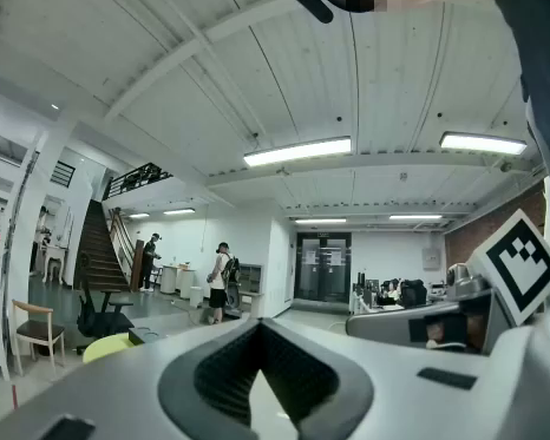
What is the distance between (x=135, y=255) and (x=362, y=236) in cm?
617.3

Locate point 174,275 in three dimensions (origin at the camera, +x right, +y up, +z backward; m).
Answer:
(-2.469, -1.351, -3.821)

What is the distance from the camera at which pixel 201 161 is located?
2.626m

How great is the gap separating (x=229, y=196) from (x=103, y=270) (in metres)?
3.330

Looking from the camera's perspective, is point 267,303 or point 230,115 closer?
point 230,115

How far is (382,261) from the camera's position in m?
4.851

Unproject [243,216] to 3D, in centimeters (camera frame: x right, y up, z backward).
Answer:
(-71.4, 8.6, -403.2)

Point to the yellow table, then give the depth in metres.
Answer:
(109,346), 0.529 metres

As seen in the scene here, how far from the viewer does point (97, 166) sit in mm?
4600

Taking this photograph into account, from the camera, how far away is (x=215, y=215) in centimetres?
427.7

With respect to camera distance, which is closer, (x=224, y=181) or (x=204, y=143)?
(x=204, y=143)

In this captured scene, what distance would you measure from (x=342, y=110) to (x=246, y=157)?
1.118 metres

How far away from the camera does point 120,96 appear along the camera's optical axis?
1244 mm

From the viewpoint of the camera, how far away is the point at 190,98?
151.3cm

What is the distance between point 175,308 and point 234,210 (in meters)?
2.490

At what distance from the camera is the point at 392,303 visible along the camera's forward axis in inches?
92.09

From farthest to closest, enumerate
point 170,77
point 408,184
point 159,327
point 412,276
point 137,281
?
1. point 412,276
2. point 137,281
3. point 408,184
4. point 159,327
5. point 170,77

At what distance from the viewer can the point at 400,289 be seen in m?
2.983
